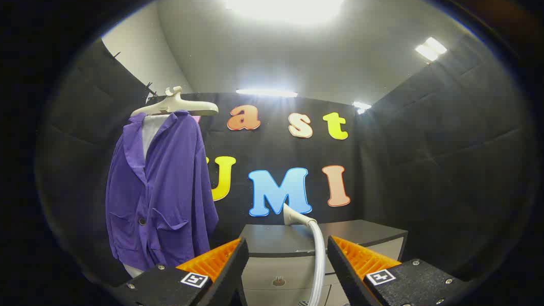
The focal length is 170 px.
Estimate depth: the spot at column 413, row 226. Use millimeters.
Looks like 545 mm.
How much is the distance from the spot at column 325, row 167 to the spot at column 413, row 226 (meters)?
About 0.681 m, straight-line.
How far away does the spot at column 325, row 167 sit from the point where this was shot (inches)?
The camera is 39.7 in from the spot at column 325, row 167.
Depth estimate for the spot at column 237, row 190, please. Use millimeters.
It's 899 mm away.
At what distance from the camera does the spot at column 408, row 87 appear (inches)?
Approximately 27.8 in.
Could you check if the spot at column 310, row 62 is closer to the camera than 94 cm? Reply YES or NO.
NO
